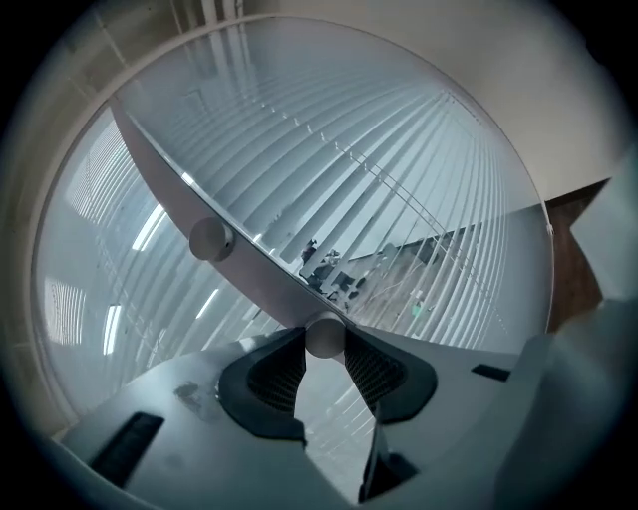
Could you estimate how far the surface at x=185, y=309 is from the camera? Measure in cm. Format: JSON
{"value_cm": 11.7}
What depth does the camera see the small round knob near x=324, y=335 at? Measure in cm. Format: JSON
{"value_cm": 9.6}
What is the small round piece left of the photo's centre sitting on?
It is on the grey diagonal band that crosses the big round shiny surface.
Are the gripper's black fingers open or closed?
The gripper is open, with a gap between its fingers.
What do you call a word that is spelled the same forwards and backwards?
A word that reads the same both ways is called a palindrome.
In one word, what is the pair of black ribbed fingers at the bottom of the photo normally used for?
Gripping
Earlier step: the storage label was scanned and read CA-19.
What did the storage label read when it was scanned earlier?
CA-19
